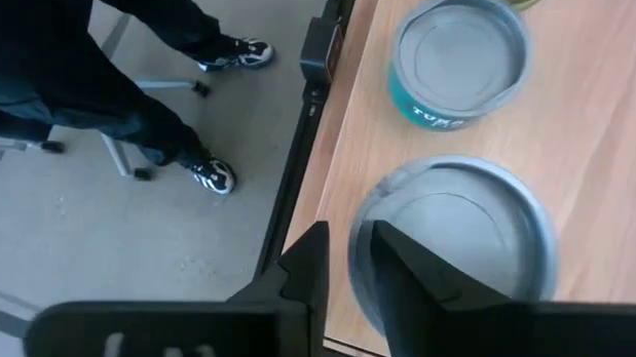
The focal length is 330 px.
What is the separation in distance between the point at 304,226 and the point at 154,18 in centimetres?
66.7

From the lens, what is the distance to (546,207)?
17.7 centimetres

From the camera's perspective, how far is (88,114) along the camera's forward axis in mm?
617

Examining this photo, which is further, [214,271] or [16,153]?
[16,153]

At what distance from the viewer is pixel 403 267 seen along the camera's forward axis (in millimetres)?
79

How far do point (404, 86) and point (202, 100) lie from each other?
1.037 meters

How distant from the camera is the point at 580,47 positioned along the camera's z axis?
18.1 centimetres

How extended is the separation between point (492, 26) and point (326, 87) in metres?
0.191

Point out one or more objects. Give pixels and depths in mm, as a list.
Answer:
- chair (169, 84): 1049 mm
- teal-labelled can (460, 65): 162 mm

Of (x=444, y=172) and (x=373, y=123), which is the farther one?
(x=373, y=123)

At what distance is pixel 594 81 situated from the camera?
0.589ft

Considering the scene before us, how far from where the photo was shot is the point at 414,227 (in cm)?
11.6

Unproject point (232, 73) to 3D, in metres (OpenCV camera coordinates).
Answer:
(-0.277, -0.342, 1.083)

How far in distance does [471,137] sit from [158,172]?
42.51 inches

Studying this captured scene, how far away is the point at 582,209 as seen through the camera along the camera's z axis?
0.576 feet

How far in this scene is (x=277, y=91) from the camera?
42.00 inches

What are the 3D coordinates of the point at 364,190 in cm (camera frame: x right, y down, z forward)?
(2.6, 0.7, 18.5)

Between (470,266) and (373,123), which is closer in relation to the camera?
(470,266)
